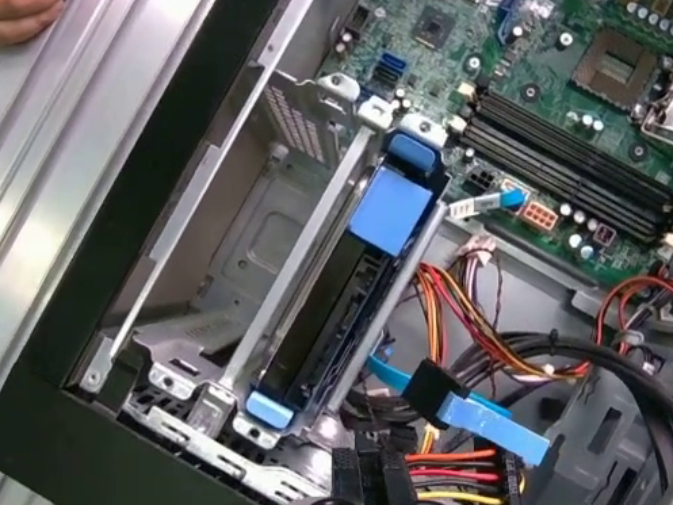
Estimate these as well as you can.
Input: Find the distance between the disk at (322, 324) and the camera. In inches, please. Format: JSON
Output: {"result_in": 7.6}
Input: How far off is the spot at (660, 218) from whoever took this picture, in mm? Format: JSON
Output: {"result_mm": 318}
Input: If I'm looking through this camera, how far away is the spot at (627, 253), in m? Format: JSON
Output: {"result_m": 0.324}
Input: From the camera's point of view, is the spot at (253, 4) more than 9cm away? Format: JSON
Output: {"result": true}
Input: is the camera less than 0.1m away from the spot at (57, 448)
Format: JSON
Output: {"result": false}
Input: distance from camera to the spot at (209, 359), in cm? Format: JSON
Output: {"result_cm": 23.0}
